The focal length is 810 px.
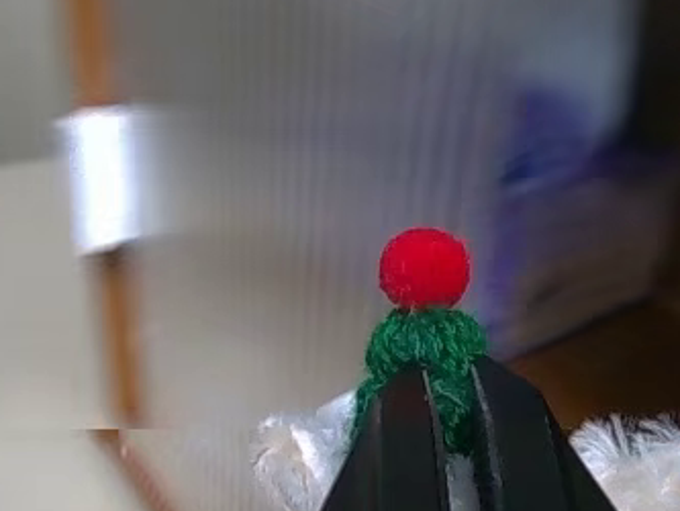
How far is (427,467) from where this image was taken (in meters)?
0.080

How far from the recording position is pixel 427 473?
0.258ft

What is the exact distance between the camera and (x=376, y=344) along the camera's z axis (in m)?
0.111

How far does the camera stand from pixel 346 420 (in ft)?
0.386

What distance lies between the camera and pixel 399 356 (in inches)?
4.17

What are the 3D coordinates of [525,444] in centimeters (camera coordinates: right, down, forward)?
(1.9, 2.0, 8.2)

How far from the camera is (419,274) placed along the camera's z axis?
0.114 m

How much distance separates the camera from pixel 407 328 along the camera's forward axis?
10.9 cm

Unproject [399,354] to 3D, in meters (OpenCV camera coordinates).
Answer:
(0.008, 0.013, 0.106)

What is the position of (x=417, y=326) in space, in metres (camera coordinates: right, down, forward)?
(0.011, 0.010, 0.109)

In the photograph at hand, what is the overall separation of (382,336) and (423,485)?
35mm

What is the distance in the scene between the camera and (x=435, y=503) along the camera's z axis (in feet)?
0.246

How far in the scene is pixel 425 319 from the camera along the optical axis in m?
0.110
